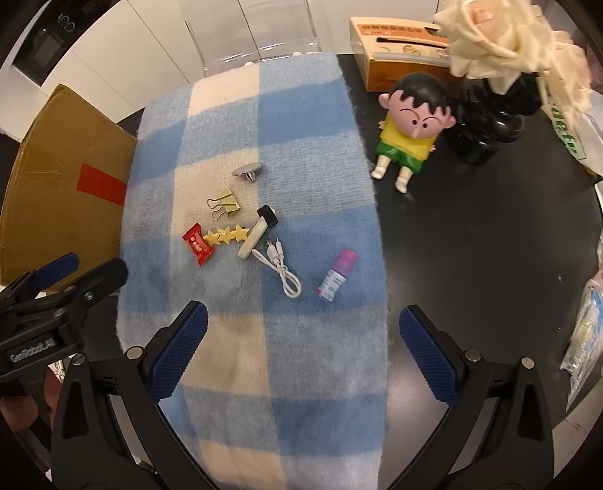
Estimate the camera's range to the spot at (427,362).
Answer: The spot at (427,362) sits about 7.8 centimeters away.
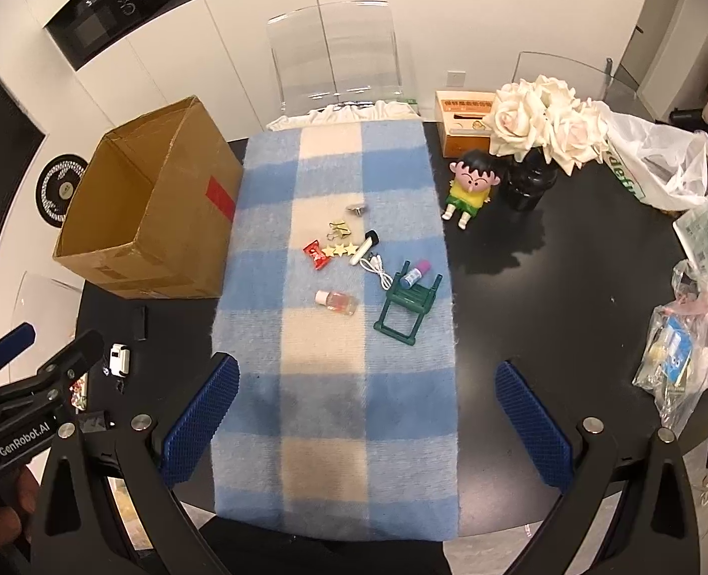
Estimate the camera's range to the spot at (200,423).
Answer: The spot at (200,423) sits about 8.3 centimeters away.
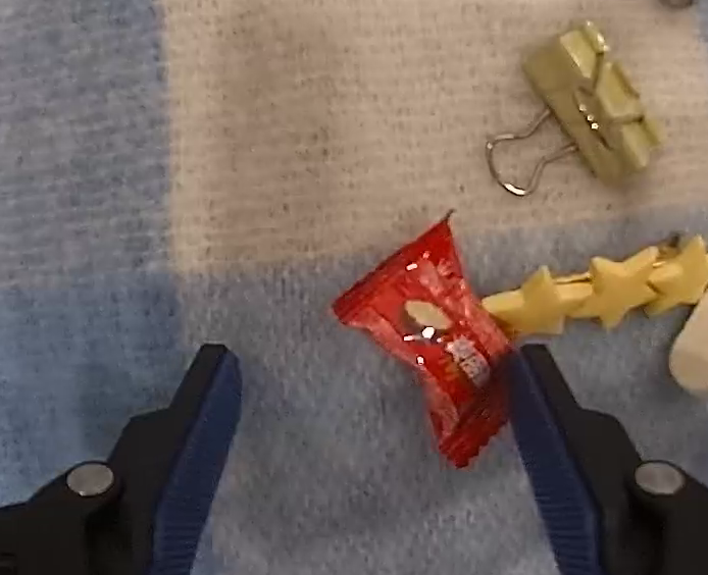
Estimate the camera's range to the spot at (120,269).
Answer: The spot at (120,269) sits about 12.3 centimeters away.
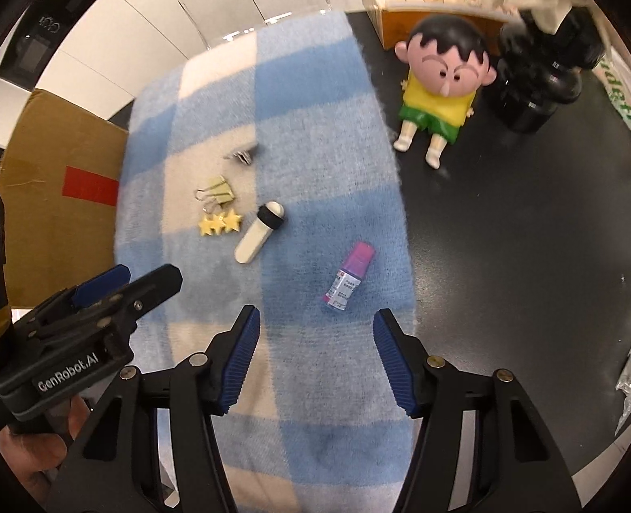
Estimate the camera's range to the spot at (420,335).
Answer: The spot at (420,335) sits about 18.4 centimeters away.
